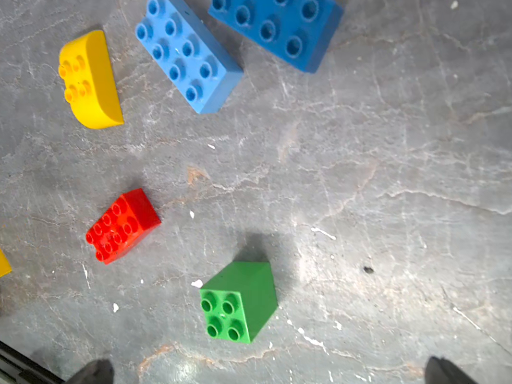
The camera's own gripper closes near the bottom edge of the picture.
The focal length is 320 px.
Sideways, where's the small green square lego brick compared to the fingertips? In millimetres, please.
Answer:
21 mm to the left
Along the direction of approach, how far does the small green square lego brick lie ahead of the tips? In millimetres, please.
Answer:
about 80 mm
